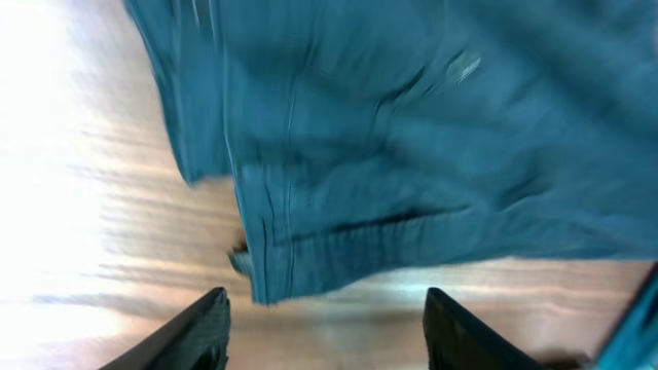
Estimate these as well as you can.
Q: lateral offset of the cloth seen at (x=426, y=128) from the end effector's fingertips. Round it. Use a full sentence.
Centering the tool tip on the cloth seen at (x=426, y=128) calls for a sideways translation of 8 cm to the right.
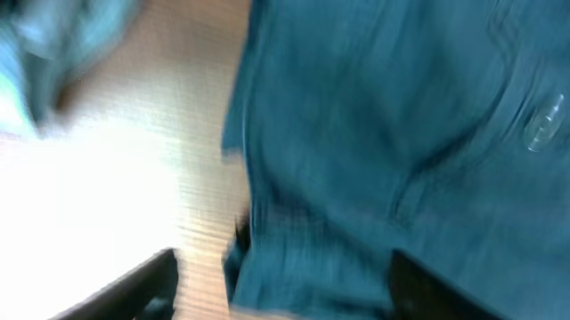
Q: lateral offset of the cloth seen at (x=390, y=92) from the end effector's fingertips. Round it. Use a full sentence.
Centering the tool tip on the cloth seen at (x=390, y=92) calls for a sideways translation of 6 cm to the right.
